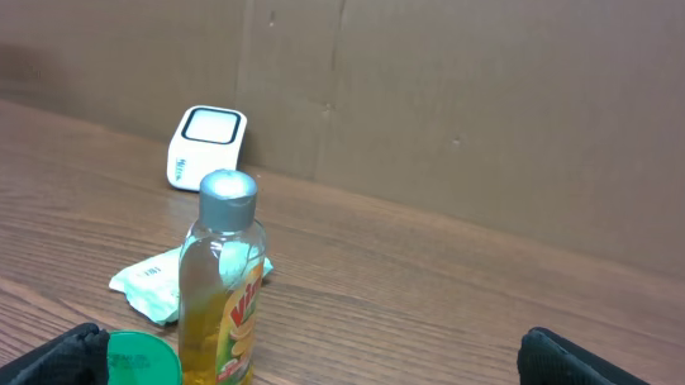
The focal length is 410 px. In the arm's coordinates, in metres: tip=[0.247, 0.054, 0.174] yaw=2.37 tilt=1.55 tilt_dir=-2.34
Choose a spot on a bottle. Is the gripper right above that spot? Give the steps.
Bottle: pixel (223, 247)
Where the gripper would land: below the picture
Gap right in the picture ≈ -0.046 m
Gap up in the picture ≈ 0.119 m
Picture right, in the arm's axes = (cos(yaw), sin(yaw)) = (cos(2.37), sin(2.37)) = (-0.717, 0.697)
Picture up, in the arm's axes = (-sin(yaw), cos(yaw)) = (-0.697, -0.717)
Move = gap right × picture right + gap up × picture up = -0.046 × (-0.717, 0.697) + 0.119 × (-0.697, -0.717) = (-0.050, -0.117) m
Target = tip + move = (0.247, 0.054) + (-0.050, -0.117) = (0.197, -0.063) m
Distance to move = √((-0.050)² + (-0.117)²) = 0.127 m
Lined up (within 0.02 m)? 0.127 ≥ 0.02, so no
